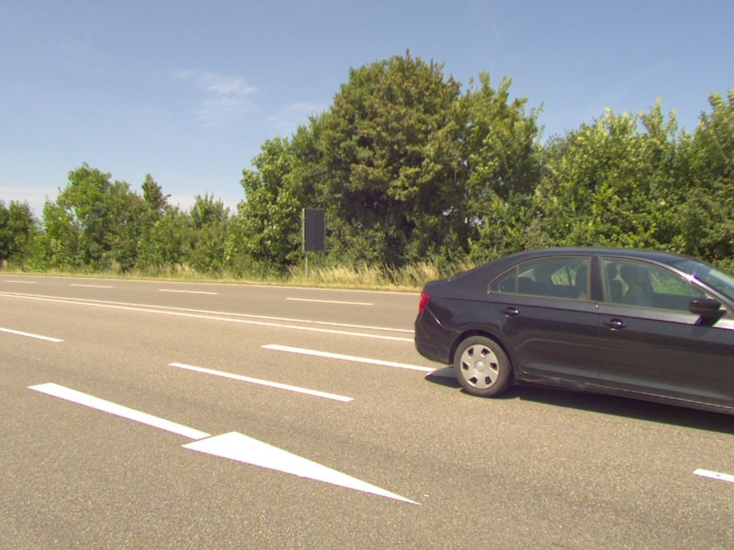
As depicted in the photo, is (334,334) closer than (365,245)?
Yes

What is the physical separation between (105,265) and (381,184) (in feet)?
71.4

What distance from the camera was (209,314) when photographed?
45.8 ft

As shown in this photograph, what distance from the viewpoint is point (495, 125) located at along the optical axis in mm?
23427

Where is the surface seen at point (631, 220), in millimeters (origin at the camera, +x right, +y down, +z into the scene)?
(8108, -1662, 19662)

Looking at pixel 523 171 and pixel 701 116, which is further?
pixel 523 171

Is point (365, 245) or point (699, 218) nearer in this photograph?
point (699, 218)

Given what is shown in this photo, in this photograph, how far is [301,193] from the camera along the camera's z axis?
28584mm

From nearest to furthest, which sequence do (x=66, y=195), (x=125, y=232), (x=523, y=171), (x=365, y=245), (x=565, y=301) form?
(x=565, y=301)
(x=523, y=171)
(x=365, y=245)
(x=125, y=232)
(x=66, y=195)

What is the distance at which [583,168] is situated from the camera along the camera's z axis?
21.0 m

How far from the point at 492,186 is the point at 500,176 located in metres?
0.73

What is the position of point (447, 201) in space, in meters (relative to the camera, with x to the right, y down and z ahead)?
(3.03, -2.72, 23.72)

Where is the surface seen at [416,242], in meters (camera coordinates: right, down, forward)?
(1.92, -1.22, 24.24)

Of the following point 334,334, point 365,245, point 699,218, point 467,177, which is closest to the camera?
point 334,334

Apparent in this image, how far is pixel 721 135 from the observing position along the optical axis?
727 inches

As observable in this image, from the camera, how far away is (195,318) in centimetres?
1329

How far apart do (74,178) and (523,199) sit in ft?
99.8

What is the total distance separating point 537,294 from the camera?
627 cm

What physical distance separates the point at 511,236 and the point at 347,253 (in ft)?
25.7

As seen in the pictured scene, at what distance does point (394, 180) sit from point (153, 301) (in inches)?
433

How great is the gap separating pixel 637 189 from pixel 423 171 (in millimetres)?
6953

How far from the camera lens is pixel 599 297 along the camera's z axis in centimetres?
544

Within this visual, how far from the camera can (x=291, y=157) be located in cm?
2942
